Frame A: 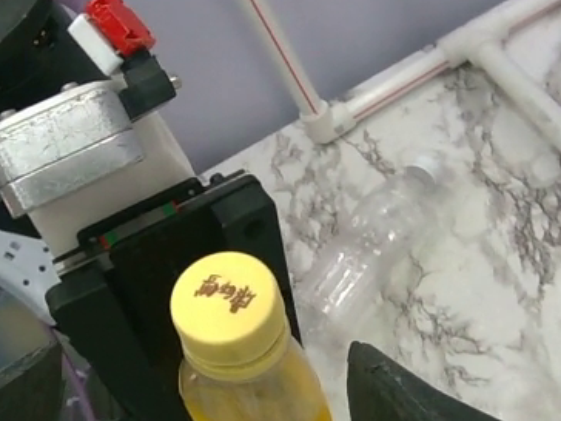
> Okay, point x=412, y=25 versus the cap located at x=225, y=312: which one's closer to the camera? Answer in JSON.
{"answer": "cap located at x=225, y=312"}
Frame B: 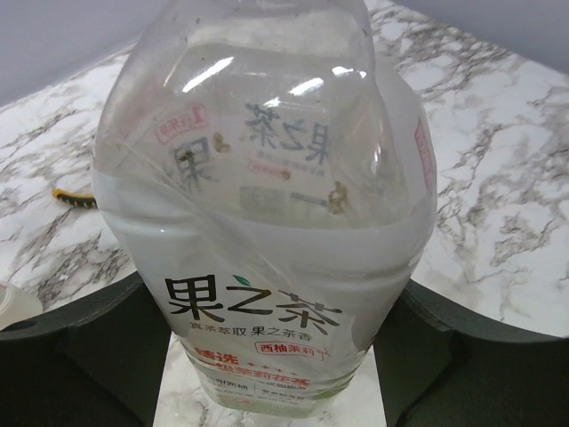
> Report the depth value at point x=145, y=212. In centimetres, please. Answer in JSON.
{"answer_cm": 7.5}
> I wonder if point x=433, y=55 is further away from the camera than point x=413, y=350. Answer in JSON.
{"answer": true}
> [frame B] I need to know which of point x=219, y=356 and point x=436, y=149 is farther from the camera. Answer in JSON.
{"answer": "point x=436, y=149"}
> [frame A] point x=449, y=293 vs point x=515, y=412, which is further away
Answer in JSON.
{"answer": "point x=449, y=293"}
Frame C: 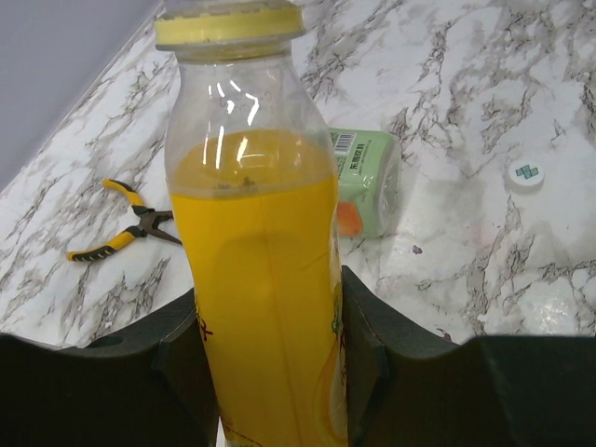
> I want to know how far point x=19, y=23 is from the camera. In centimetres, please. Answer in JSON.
{"answer_cm": 51.0}
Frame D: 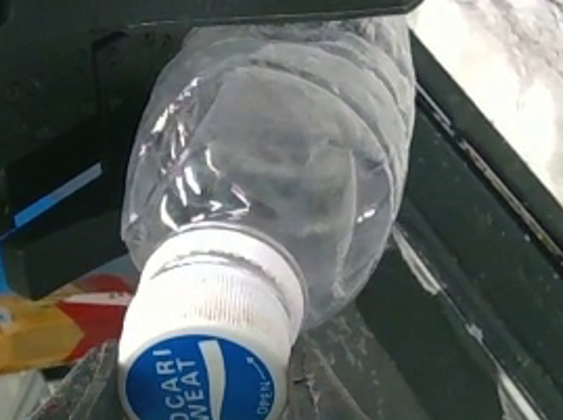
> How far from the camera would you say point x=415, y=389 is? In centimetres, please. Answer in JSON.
{"answer_cm": 50.0}
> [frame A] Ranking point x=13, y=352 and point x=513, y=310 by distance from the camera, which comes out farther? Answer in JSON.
{"answer": "point x=13, y=352"}
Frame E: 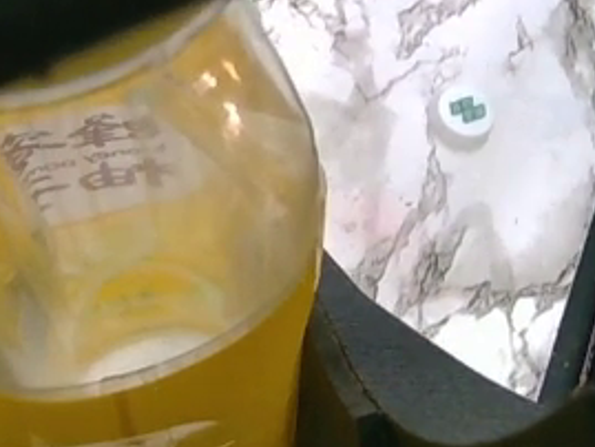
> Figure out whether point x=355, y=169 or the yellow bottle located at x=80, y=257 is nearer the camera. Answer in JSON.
{"answer": "yellow bottle located at x=80, y=257"}
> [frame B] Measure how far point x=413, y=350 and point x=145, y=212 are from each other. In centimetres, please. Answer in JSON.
{"answer_cm": 7.3}
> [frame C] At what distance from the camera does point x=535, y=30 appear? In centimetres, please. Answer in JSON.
{"answer_cm": 40.6}
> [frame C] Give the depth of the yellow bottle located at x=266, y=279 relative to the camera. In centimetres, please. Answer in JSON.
{"answer_cm": 8.3}
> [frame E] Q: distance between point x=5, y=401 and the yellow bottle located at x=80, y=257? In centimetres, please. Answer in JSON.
{"answer_cm": 1.6}
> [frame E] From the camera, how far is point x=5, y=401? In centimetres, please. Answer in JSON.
{"answer_cm": 7.8}
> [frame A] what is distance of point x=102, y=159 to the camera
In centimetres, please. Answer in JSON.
{"answer_cm": 16.8}
